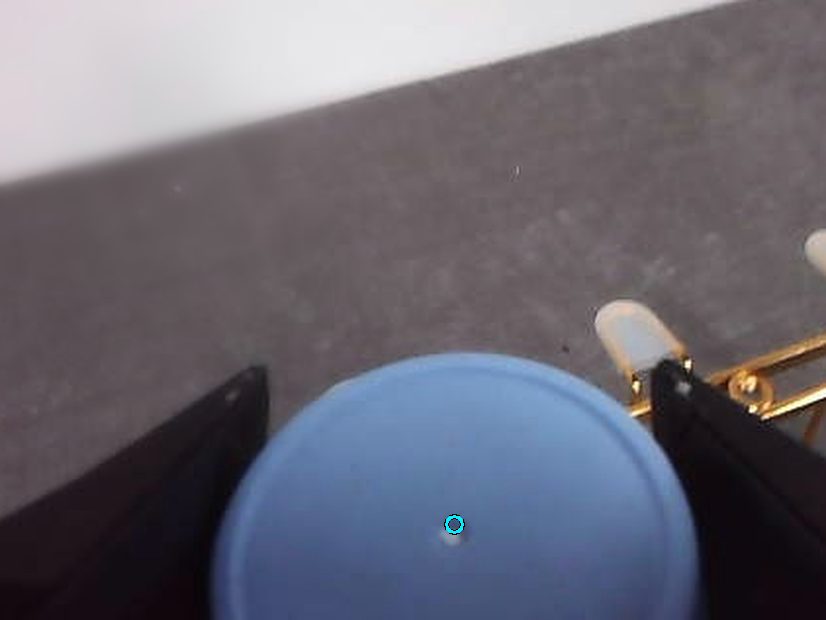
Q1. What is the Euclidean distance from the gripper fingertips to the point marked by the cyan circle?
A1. 3.6 cm

